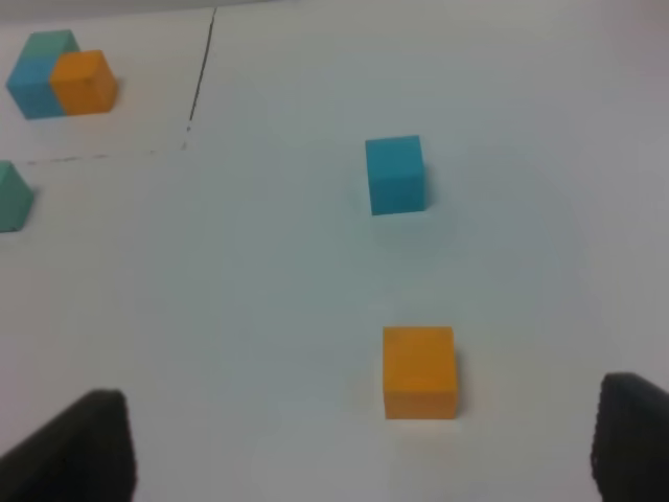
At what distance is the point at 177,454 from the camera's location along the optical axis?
1.184 feet

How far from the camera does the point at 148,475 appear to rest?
354 millimetres

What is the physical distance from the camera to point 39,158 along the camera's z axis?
0.527m

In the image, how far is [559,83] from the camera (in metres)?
0.558

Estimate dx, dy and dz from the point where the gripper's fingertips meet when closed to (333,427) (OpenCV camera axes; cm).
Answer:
(-0.4, 7.1, 24.7)

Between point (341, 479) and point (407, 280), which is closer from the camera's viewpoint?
point (341, 479)

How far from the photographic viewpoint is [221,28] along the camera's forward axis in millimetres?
640

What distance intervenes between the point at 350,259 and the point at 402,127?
0.148 metres

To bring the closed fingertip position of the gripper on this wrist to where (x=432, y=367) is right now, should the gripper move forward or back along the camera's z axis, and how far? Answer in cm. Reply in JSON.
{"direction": "forward", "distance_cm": 22.7}

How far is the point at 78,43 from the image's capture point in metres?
0.634

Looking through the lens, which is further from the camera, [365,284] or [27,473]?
[365,284]

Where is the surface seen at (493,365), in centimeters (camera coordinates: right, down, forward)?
(9.5, 6.9, 38.7)

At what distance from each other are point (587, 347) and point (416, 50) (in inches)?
13.11

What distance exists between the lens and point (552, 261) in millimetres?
434

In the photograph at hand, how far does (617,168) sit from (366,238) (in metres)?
0.202

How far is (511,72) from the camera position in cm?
57.1

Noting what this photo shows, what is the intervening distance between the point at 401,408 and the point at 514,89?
325mm

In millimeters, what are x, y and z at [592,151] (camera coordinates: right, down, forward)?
(200, -79, 502)

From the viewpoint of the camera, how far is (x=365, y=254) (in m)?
0.447

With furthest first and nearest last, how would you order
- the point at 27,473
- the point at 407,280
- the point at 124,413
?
1. the point at 407,280
2. the point at 124,413
3. the point at 27,473

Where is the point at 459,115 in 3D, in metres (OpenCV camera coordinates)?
(0.103, -0.115, 0.538)

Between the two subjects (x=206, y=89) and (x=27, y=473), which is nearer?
(x=27, y=473)

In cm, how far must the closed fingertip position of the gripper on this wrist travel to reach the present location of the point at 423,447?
25.3

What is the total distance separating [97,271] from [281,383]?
0.162 m

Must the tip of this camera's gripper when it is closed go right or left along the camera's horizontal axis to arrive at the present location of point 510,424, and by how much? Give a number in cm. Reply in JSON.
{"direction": "right", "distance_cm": 9.6}

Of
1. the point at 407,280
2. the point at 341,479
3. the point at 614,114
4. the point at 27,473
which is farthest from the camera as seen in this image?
the point at 614,114

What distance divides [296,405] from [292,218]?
15.1 centimetres
